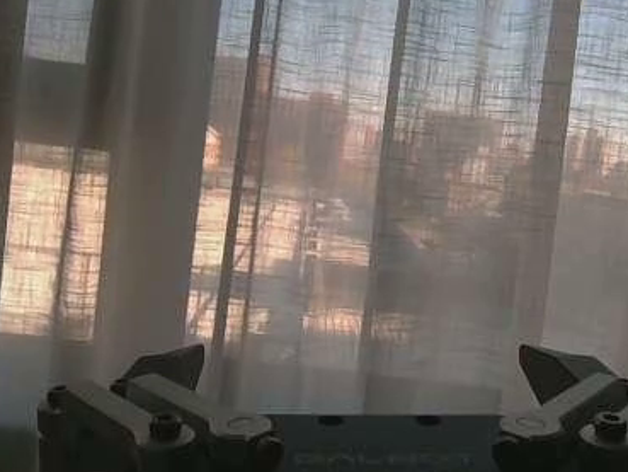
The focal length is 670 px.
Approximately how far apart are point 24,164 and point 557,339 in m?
0.719

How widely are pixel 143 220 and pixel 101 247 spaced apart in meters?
0.070

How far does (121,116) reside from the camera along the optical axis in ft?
2.832

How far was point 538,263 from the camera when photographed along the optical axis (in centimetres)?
83.9

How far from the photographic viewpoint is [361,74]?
2.745 feet

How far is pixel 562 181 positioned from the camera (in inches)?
32.99

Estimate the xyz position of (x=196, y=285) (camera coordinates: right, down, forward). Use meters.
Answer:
(-0.153, 0.064, 0.882)

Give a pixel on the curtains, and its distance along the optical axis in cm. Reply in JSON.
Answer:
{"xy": [390, 97], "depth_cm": 83.2}

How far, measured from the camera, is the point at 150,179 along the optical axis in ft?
2.860

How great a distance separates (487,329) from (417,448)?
0.771 m

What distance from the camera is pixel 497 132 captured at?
2.736 ft

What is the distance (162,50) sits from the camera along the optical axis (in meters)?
0.850

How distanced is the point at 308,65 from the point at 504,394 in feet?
1.619

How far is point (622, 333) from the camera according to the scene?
0.844 metres

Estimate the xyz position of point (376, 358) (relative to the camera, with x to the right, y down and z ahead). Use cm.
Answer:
(8.2, 15.8, 87.0)
